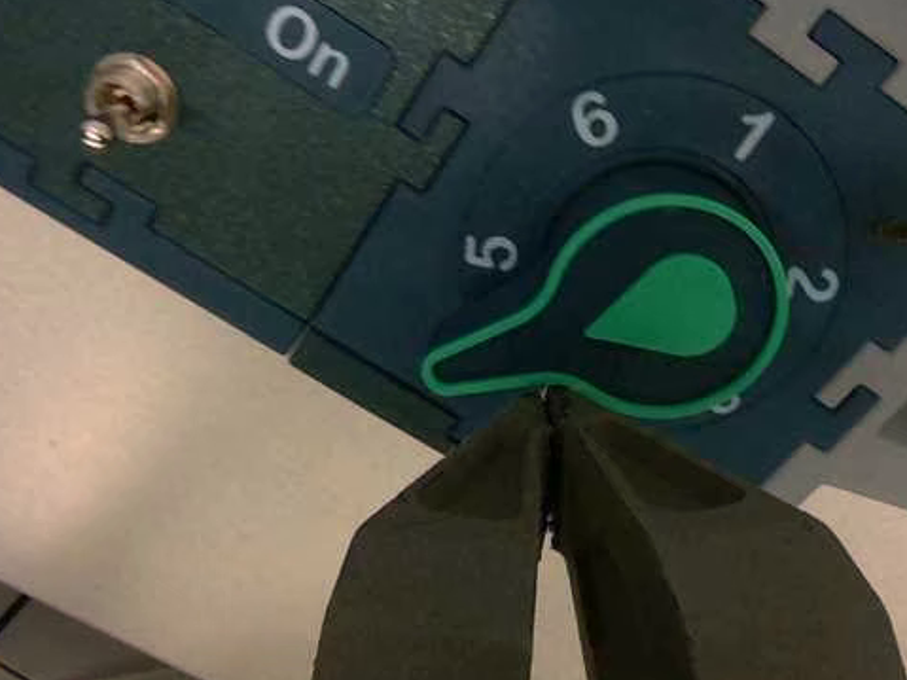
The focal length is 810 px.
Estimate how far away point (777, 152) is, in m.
0.145
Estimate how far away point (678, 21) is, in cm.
13.8
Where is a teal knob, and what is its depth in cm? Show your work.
Location: (667, 304)
Opposite edges: (504, 287), (789, 320)
Size in the image = √((789 − 504)² + (320 − 287)²) = 287 px
Real size ≈ 4.9 cm
Distance from the camera = focal length × real size ÷ size in the image = 810 × 4.9 ÷ 287 = 13.8 cm
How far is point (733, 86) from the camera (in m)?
0.142
